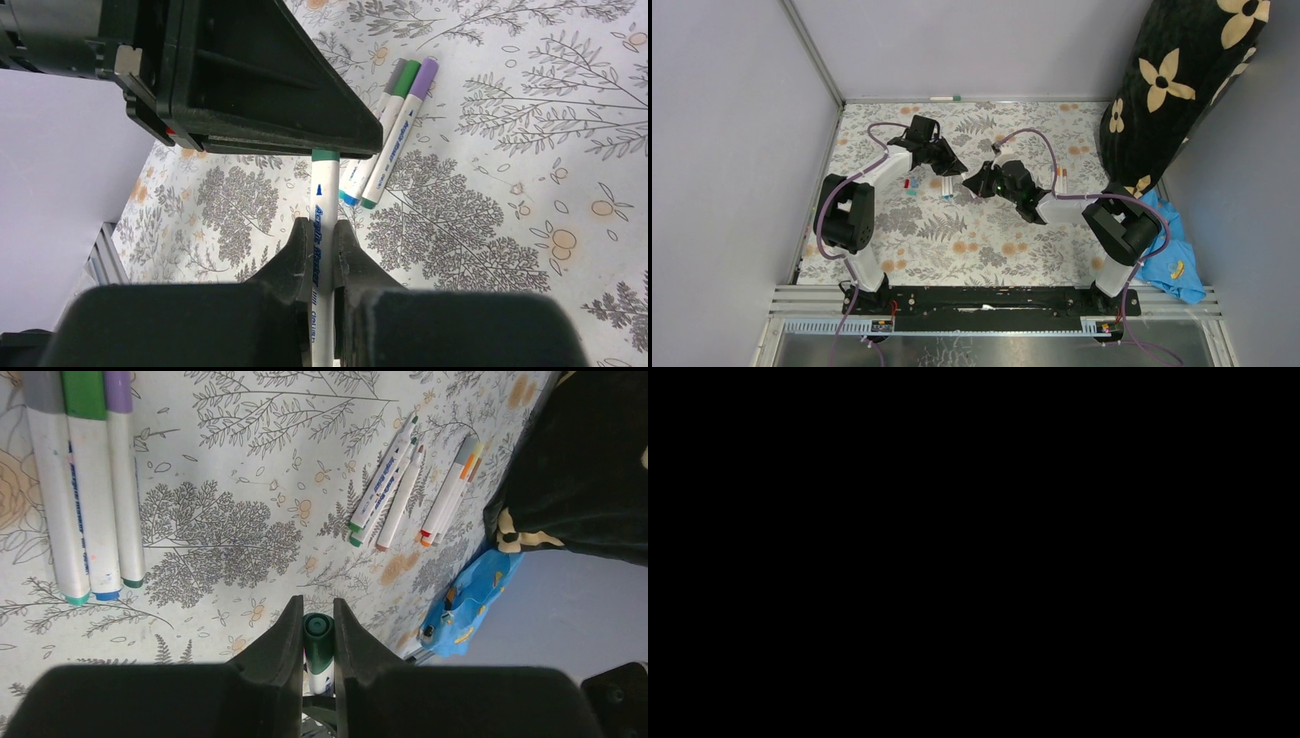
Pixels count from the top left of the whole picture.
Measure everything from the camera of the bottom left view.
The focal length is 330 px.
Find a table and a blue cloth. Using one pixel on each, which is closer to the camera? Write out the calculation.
Table: at (229, 470), depth ≈ 19.6 cm
Blue cloth: at (466, 600), depth ≈ 59.0 cm
Depths: 19.6 < 59.0
Closer to the camera: table
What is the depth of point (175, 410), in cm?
16.0
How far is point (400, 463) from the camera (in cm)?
29.4
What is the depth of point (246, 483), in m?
0.208
